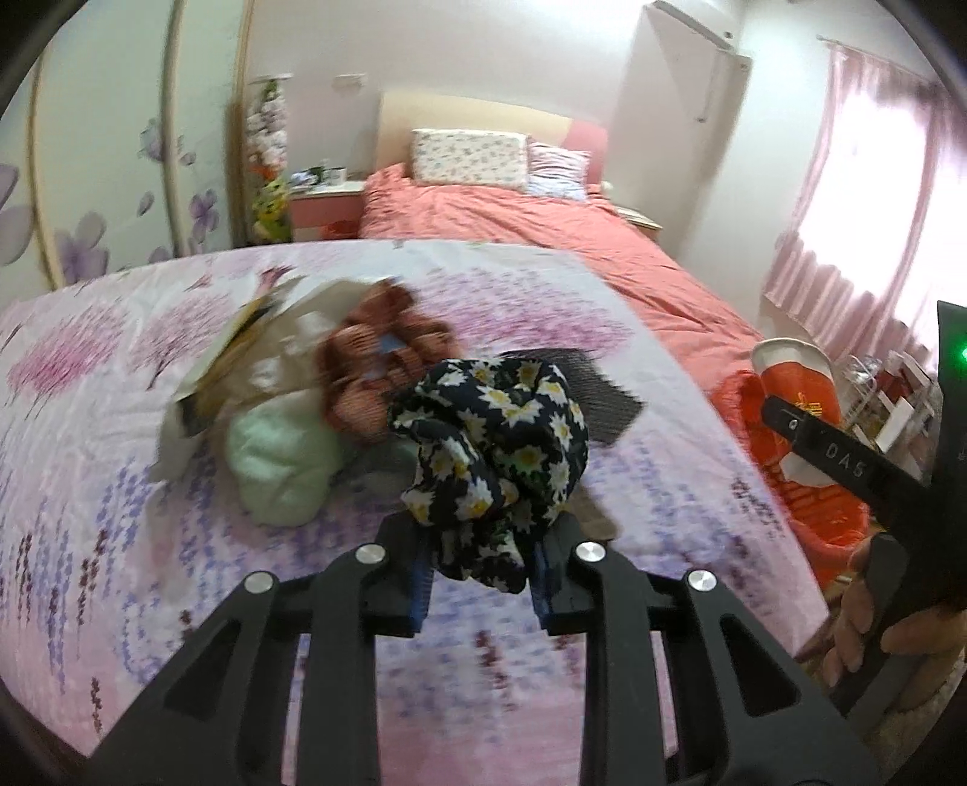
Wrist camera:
<question>From the camera's view, does the teal cloth @ (283, 457) sit to the right or to the left of the black floral scrunchie? Format: JSON</question>
<answer>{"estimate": "left"}</answer>
<question>is the black floral scrunchie farther from the camera than the teal cloth @ (283, 457) or closer? one word please
Format: JSON</question>
<answer>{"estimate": "closer"}</answer>
<question>With the gripper camera view in mind, would the black floral scrunchie be narrower than 3 cm? Format: JSON</question>
<answer>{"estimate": false}</answer>
